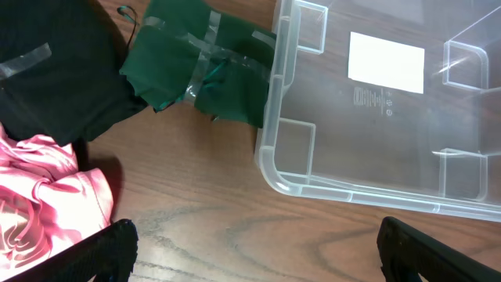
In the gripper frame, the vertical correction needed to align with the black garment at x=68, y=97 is 0.1in up.
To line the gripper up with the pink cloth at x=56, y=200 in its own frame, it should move 7.1in left and 3.1in down.
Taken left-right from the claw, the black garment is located 7.1in left.
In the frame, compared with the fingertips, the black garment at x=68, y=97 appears higher.
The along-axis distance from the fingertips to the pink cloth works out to 4.5in.
